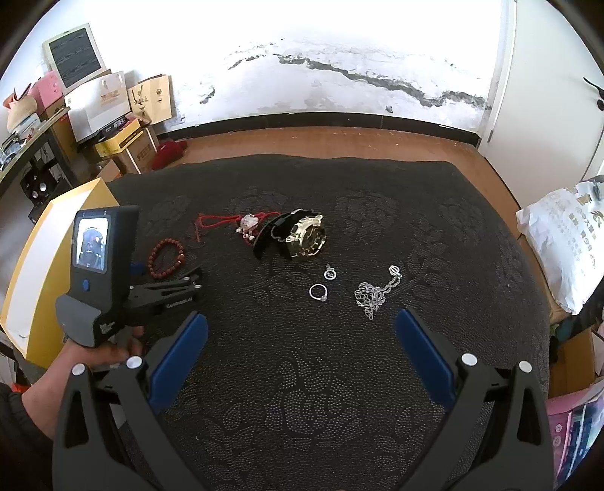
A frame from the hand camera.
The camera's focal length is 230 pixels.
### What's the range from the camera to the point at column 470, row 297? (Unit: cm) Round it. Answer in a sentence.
The point at column 470, row 297 is at a depth of 23 cm.

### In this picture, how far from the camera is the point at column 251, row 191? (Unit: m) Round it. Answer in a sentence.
Relative to the camera, the point at column 251, row 191 sits at a depth of 0.36 m.

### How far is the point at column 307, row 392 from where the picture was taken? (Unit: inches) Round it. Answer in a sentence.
The point at column 307, row 392 is at a depth of 7 in.

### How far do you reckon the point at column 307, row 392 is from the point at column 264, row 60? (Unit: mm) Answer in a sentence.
The distance from the point at column 307, row 392 to the point at column 264, row 60 is 1556 mm.

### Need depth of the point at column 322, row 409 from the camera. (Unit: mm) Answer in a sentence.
The estimated depth of the point at column 322, row 409 from the camera is 178 mm.

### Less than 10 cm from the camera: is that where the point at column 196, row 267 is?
no

